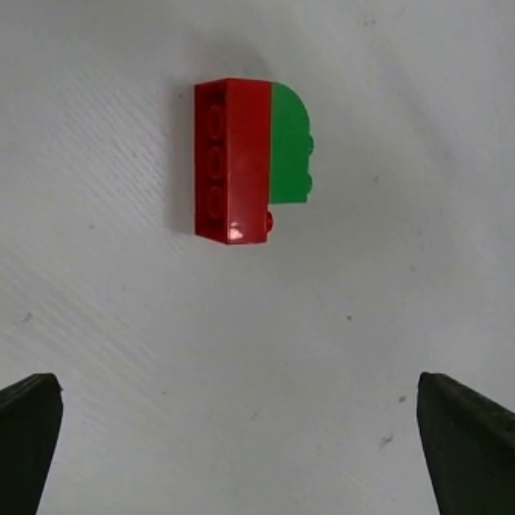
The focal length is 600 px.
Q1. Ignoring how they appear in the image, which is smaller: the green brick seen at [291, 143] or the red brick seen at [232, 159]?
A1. The green brick

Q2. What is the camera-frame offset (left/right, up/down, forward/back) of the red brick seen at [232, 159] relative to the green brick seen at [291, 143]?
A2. Left by 2.3 cm, then down by 0.9 cm, then back by 1.2 cm

